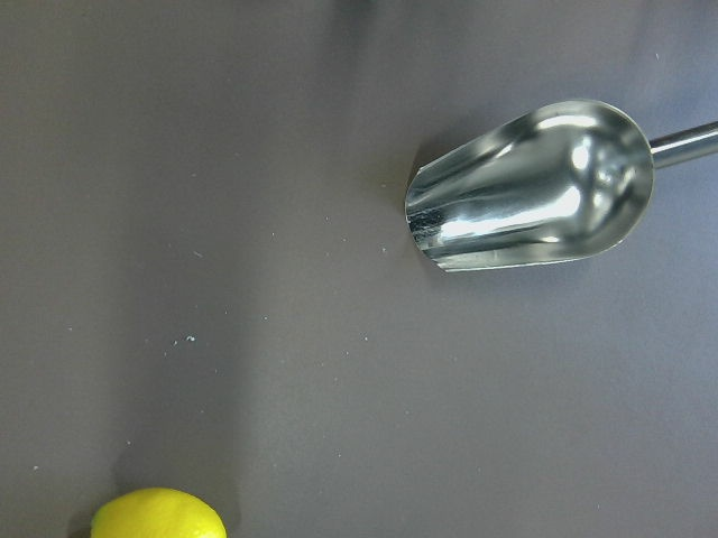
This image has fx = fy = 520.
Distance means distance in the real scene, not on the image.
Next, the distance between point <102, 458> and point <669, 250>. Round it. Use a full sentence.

Taking depth into account, point <102, 458> and point <669, 250> are 42cm apart.

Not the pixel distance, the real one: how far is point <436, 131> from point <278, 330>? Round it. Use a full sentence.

In the real scene, point <436, 131> and point <278, 330> are separated by 17cm, point to point.

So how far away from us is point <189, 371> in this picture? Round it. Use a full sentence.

Measured from the camera, point <189, 371> is 35cm away.

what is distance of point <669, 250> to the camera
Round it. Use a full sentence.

The image puts point <669, 250> at a depth of 36cm.

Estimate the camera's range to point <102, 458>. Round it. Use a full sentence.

Point <102, 458> has a depth from the camera of 36cm.

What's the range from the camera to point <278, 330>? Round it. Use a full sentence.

The estimated depth of point <278, 330> from the camera is 35cm.

